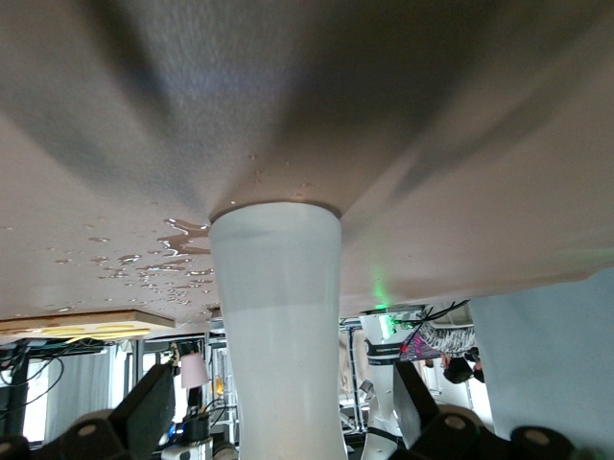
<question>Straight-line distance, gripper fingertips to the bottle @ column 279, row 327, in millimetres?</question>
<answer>18 millimetres</answer>
